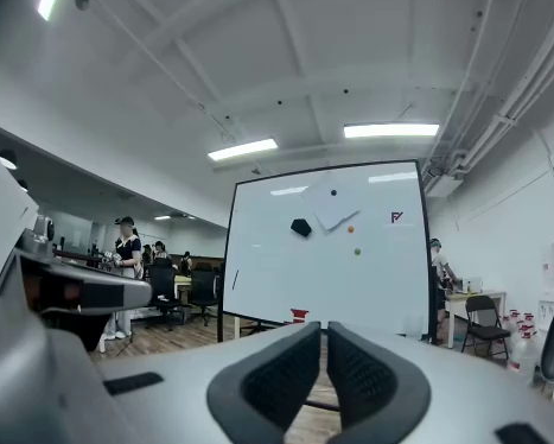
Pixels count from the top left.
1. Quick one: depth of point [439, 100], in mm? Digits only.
1862
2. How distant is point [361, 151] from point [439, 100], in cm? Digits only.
183.0
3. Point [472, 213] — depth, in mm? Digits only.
2240
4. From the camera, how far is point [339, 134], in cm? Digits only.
334.7
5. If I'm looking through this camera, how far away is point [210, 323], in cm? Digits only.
337.5
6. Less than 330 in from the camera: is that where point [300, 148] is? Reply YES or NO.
YES
